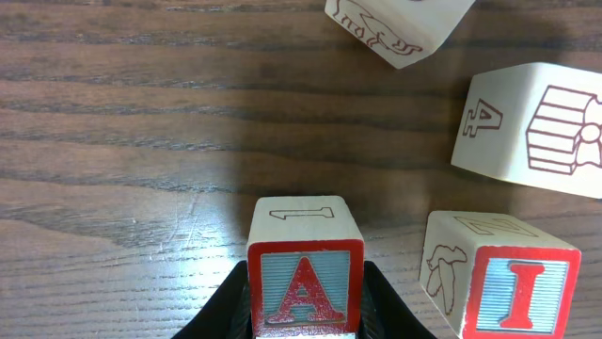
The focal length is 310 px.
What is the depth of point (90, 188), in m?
0.106
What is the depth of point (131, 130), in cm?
10.2
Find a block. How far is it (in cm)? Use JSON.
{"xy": [306, 241], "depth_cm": 7.5}
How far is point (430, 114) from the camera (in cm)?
10.4
